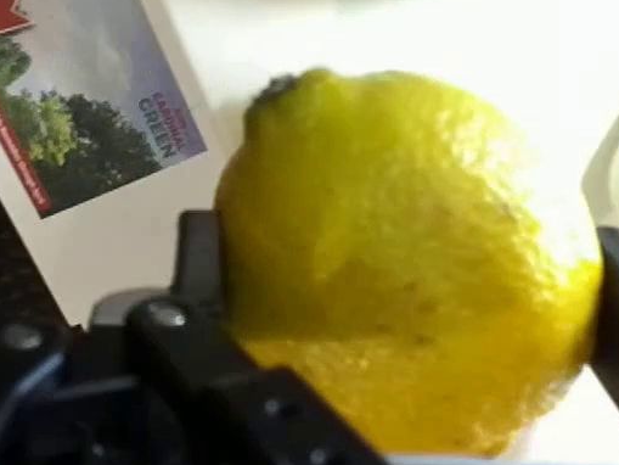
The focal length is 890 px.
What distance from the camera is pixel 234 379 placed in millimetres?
102

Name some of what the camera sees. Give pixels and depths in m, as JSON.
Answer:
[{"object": "dimpled lemon", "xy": [412, 219], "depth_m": 0.140}]

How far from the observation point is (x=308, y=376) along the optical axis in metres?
0.146

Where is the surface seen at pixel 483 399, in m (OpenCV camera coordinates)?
(0.027, 0.026, 0.146)

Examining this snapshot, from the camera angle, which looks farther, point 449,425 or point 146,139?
point 146,139

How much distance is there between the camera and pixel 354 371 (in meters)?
0.144

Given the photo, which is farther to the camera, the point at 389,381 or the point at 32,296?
the point at 32,296

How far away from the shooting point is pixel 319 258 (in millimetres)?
141

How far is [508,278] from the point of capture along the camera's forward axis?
141mm

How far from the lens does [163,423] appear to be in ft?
0.380

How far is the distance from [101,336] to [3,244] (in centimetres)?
99.5

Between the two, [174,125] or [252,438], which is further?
[174,125]

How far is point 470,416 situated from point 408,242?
0.031 metres

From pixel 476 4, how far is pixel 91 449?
133 mm

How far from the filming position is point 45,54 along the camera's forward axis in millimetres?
337

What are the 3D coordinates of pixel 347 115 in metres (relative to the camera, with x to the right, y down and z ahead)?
(0.006, -0.019, 0.145)

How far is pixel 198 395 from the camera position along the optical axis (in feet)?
0.324
